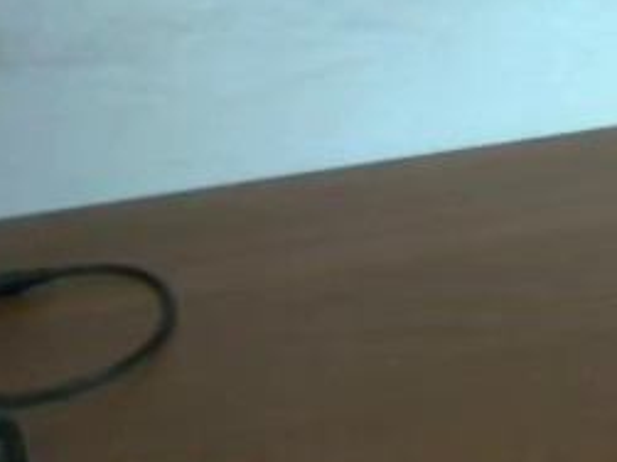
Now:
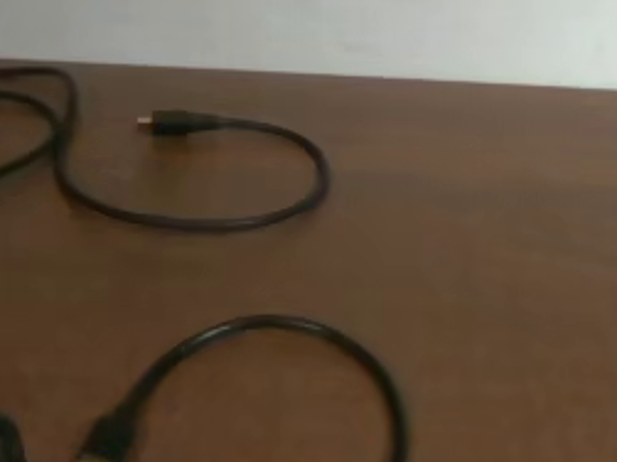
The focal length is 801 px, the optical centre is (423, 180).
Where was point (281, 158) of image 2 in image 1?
[121, 297]
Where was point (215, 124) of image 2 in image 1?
[48, 276]
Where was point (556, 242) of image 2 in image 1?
[399, 325]
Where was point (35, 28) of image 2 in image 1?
out of view
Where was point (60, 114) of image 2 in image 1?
out of view
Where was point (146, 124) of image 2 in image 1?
out of view
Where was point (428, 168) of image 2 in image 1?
[269, 275]
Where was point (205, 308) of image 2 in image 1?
out of view
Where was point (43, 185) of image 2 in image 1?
out of view
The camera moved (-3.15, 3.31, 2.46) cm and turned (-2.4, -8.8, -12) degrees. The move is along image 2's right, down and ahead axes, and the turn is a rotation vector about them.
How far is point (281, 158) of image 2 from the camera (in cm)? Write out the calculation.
Match in image 1: (121, 297)
Lens distortion: small
Without the rotation = (121, 297) rotated by (2.4, 8.8, 12) degrees = (242, 209)
Disparity in y = 209 - 158 = 51 px
Pixels from centre = 209 - 180 = 29 px
Depth = (focal length * move down - pixels from centre * move ahead) / disparity = (801 * 3.31 - 29 * 2.46) / 51 = (2651.31 - 71.34) / 51 = 2579.97 / 51 = 50.6 cm
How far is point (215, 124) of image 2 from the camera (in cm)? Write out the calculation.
Match in image 1: (48, 276)
Lens distortion: small
Without the rotation = (48, 276) rotated by (2.4, 8.8, 12) degrees = (181, 175)
Disparity in y = 175 - 124 = 51 px
Pixels from centre = 175 - 180 = -5 px
Depth = (focal length * move down - pixels from centre * move ahead) / disparity = (801 * 3.31 - (-5) * 2.46) / 51 = (2651.31 - (-12.3)) / 51 = 2663.61 / 51 = 52.2 cm
